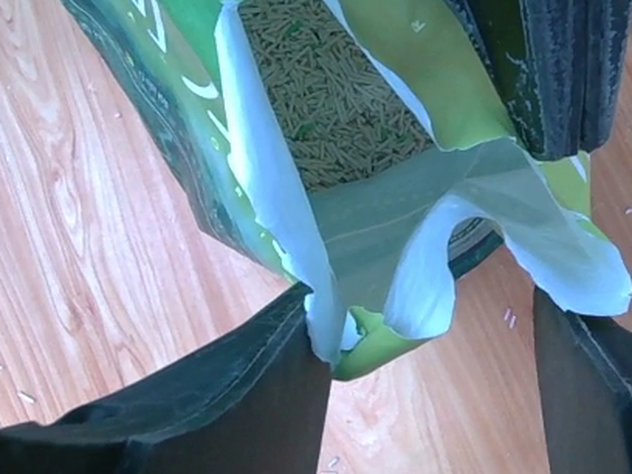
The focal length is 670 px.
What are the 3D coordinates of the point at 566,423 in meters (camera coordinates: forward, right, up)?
(0.108, 0.042, -0.032)

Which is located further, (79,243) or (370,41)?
(79,243)

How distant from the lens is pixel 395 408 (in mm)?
310

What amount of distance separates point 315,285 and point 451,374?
0.20 meters

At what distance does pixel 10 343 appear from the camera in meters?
0.35

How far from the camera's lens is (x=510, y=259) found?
304 millimetres

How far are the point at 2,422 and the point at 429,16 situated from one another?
12.51 inches

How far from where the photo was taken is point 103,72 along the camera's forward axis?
0.36 m

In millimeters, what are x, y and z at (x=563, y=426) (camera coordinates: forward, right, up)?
(110, 43, -33)

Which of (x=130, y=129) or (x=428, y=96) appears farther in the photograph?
(x=130, y=129)

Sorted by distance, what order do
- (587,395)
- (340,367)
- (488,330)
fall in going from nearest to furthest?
1. (587,395)
2. (340,367)
3. (488,330)

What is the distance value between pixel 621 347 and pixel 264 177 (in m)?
0.06

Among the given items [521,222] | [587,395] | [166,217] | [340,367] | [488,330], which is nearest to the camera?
[587,395]

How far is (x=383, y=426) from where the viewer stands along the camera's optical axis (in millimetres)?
310

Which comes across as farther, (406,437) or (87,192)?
(87,192)

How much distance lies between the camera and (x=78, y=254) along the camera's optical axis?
0.35 meters

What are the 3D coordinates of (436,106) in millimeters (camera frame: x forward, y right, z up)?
(115, 21, 23)

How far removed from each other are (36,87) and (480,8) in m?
0.31

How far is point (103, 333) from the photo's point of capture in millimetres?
345

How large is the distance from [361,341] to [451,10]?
0.208 feet

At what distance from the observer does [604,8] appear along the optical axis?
0.277ft

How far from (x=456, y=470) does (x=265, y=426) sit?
23.0cm

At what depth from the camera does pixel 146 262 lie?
0.34 metres
